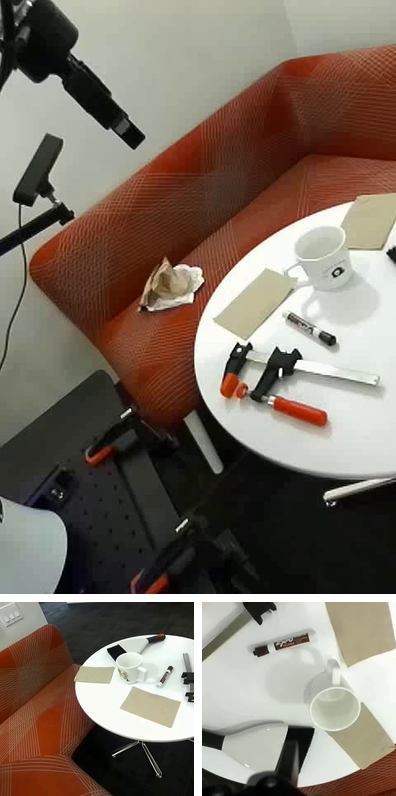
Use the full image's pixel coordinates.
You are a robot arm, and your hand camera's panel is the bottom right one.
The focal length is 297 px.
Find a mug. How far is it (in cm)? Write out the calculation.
Position in the image: (335, 709)
Edge pixels: (316, 675), (345, 728)
Size in the image = √((345 − 316)² + (728 − 675)²) = 60 px
Physical size ≈ 12.0 cm
Distance from the camera = focal length × physical size ÷ size in the image = 297 × 12.0 ÷ 60 = 59.4 cm
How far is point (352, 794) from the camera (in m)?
1.247
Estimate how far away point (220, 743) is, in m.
0.636
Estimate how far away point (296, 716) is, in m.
0.654
